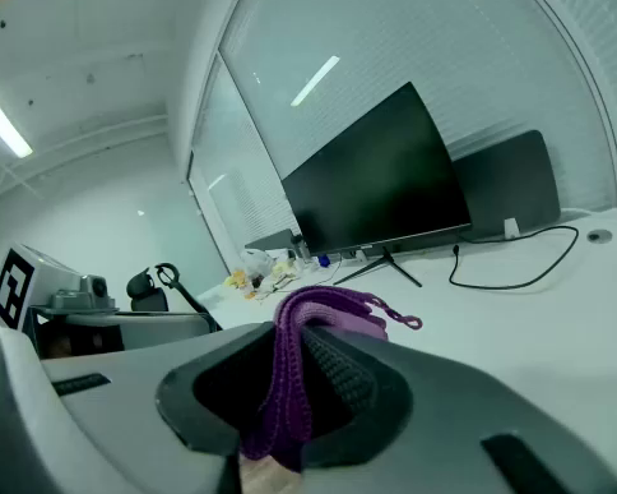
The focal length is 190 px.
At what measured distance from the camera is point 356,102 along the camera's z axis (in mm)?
563

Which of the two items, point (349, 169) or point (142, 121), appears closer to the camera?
point (349, 169)

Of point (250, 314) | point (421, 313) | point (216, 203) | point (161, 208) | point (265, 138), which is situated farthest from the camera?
point (161, 208)

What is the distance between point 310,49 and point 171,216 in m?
2.934

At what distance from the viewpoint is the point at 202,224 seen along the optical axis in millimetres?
2749

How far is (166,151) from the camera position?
2463mm

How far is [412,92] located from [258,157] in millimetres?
959

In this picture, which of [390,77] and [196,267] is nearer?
[390,77]

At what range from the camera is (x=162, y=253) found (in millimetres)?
2445

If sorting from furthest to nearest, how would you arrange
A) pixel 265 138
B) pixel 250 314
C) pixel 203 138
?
pixel 203 138, pixel 265 138, pixel 250 314

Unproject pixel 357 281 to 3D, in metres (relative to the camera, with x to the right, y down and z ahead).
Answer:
(0.171, 0.121, 0.667)

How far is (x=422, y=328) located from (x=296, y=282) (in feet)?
2.167

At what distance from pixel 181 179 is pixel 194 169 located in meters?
0.588

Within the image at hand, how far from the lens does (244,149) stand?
115.6 cm

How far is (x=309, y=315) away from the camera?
0.362ft

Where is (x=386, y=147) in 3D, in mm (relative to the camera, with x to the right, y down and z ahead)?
(202, -245, 432)

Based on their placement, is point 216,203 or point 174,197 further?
point 174,197

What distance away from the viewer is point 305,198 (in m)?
0.738

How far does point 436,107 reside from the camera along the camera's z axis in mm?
417

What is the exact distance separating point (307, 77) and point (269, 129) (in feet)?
1.212

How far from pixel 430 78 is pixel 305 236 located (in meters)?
0.722

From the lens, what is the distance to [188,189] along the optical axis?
2.652 m

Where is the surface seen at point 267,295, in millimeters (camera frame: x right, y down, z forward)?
(-207, 248, 955)
